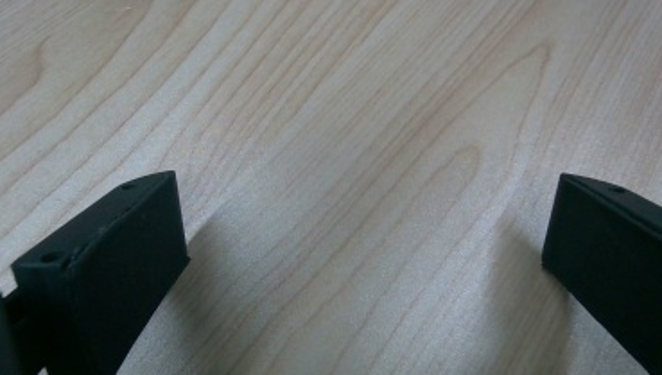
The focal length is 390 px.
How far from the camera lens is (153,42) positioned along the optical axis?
0.419 ft

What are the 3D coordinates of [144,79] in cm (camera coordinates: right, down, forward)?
(-5.8, -3.4, 12.1)

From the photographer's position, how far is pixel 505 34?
13.0 cm

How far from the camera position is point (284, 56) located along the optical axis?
0.125 metres

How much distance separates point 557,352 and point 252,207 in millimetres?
82

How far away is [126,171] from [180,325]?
0.046 meters

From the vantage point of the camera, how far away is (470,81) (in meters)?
0.122

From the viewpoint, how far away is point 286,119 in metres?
0.116

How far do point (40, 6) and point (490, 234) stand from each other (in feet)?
0.542

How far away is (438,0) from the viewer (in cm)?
13.6

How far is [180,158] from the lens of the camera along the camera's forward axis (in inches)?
4.34

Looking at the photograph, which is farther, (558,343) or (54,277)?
(558,343)

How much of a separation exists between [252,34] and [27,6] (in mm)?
81

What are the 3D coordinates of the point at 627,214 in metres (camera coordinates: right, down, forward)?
(0.051, 0.005, 0.067)

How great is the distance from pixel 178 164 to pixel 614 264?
10.4 centimetres

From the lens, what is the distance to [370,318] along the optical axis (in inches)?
3.65

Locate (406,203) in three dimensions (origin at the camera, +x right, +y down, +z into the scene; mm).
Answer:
(20, 4, 105)

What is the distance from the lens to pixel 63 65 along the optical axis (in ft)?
0.406

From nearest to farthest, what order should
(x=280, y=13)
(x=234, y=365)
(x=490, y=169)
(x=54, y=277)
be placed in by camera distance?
(x=54, y=277) → (x=234, y=365) → (x=490, y=169) → (x=280, y=13)

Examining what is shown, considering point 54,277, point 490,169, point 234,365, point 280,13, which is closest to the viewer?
point 54,277

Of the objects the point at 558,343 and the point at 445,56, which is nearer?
the point at 558,343
